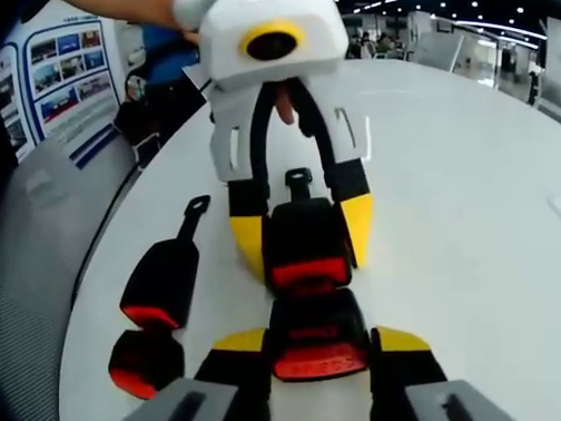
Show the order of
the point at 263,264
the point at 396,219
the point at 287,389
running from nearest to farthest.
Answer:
the point at 287,389 → the point at 263,264 → the point at 396,219

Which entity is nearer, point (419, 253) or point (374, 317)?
point (374, 317)

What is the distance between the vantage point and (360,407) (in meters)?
0.083

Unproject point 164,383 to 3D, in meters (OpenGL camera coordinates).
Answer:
(-0.071, -0.094, -0.094)

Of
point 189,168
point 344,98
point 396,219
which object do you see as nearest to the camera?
point 344,98

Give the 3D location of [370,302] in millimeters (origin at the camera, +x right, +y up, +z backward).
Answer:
(54, -56, -129)

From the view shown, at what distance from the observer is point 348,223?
13.5 cm

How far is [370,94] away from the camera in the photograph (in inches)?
19.29

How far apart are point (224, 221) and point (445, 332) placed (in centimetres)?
20.3

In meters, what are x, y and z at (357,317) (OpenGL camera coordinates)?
(0.036, -0.052, -0.101)

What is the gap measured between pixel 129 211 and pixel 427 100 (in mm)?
618

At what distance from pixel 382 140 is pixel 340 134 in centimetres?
19.1

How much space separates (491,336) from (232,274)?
0.186m

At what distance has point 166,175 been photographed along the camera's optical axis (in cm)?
35.1

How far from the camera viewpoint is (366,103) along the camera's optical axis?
0.432 meters

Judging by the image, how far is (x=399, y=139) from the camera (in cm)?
28.1

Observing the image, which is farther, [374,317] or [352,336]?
[374,317]

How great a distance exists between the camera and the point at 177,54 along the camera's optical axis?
84.0 cm

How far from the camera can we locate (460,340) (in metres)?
0.090

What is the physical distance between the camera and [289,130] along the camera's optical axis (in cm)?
36.5

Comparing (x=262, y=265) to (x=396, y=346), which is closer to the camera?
(x=396, y=346)

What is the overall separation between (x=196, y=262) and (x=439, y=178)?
0.804 feet
